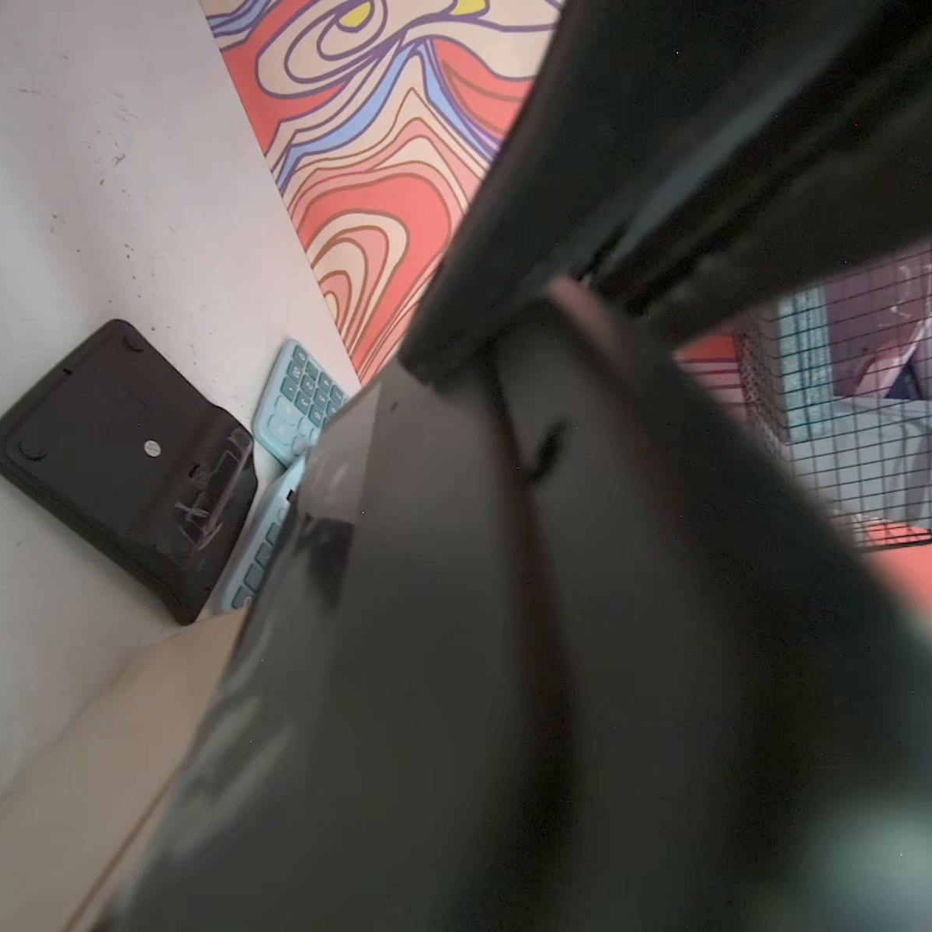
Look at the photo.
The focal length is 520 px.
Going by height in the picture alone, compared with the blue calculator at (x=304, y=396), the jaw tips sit lower.
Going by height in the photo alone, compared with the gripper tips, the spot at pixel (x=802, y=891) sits lower.
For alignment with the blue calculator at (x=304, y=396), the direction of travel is left.
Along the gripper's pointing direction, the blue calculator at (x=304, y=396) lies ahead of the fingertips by 36.6cm.
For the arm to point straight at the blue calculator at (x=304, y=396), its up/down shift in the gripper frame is 6.4cm down.
